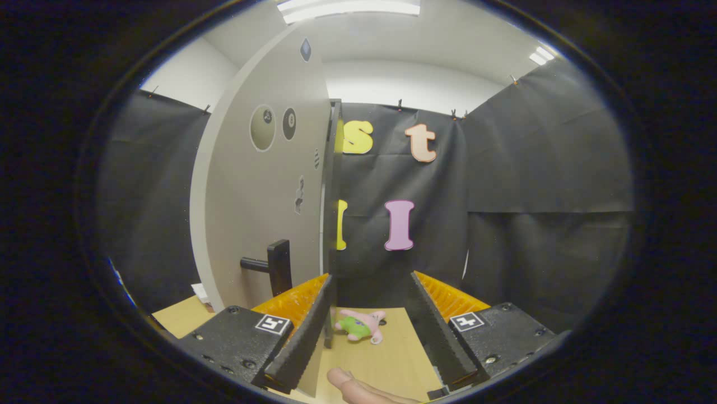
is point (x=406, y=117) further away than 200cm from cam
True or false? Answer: false
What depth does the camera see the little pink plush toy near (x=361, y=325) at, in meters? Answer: ~0.557m
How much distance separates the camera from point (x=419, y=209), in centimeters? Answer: ~91.4cm
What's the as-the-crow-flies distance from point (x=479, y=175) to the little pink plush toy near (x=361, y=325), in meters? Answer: ~0.995m
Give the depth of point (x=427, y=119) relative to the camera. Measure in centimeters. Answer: ~92.8cm
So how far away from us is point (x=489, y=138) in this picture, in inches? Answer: ~27.4in
